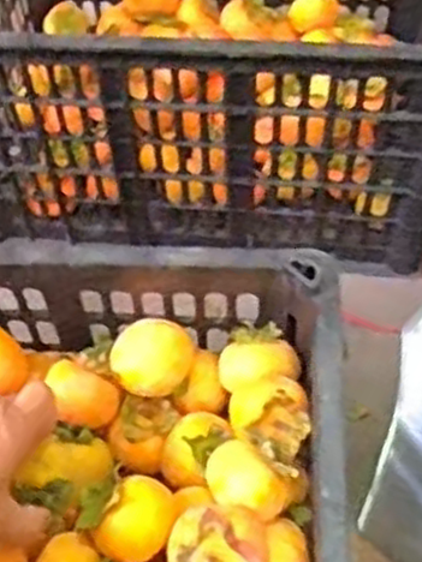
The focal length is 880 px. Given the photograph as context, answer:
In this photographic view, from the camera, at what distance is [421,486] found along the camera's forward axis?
615 mm

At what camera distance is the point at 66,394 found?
595 mm

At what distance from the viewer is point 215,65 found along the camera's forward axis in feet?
2.37

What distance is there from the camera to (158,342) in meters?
0.61

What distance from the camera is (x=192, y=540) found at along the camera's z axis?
1.624 feet

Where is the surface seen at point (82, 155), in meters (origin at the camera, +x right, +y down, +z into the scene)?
(-0.125, -0.120, 0.845)

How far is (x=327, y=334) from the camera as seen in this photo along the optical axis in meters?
0.55

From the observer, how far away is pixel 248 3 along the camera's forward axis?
99.2 centimetres

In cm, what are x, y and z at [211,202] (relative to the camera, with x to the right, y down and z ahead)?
(-0.1, -8.0, 90.8)

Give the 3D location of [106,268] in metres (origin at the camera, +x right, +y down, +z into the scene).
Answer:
(-0.071, -0.008, 0.592)

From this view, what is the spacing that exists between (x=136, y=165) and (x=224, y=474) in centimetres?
38.3

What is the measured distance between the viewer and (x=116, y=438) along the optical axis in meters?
0.61

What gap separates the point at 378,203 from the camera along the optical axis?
0.86 meters
